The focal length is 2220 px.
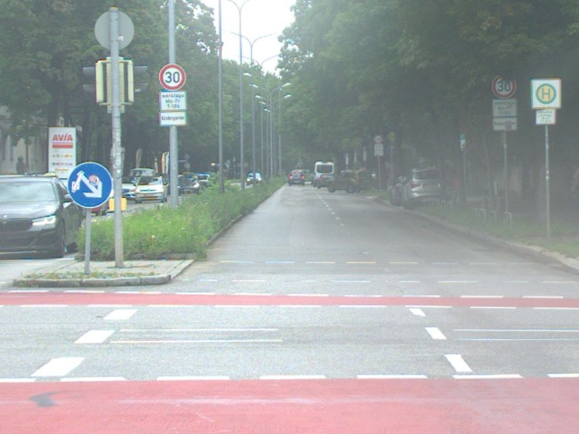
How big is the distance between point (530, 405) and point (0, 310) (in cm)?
1063

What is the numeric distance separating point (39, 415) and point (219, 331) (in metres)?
6.90

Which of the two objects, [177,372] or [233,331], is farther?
[233,331]

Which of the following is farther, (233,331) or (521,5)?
(521,5)

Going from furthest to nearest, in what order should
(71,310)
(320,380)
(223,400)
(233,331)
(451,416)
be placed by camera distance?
(71,310), (233,331), (320,380), (223,400), (451,416)

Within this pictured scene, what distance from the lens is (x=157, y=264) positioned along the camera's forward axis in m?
33.8

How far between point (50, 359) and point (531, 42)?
30.0m

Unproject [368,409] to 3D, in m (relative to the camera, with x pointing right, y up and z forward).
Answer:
(0.49, -1.20, 13.93)

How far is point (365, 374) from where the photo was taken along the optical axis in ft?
53.7

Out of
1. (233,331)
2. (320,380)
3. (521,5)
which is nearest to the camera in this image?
(320,380)

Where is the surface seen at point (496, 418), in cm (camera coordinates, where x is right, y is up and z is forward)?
(127, -123, 1360)

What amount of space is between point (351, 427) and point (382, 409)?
783 millimetres

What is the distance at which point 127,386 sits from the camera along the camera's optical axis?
1570 centimetres

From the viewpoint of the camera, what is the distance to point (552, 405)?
46.5 feet

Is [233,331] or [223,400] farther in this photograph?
[233,331]

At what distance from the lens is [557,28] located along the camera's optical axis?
49234mm

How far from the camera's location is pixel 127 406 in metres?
14.2

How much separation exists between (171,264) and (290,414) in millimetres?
20270

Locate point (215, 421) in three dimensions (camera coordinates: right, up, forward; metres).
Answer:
(-0.44, -1.21, 13.26)

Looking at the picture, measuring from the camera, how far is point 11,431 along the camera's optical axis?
42.4 ft

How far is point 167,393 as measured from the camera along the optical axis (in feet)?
49.2

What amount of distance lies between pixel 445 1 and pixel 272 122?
5081 millimetres

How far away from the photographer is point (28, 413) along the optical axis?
13.9 metres
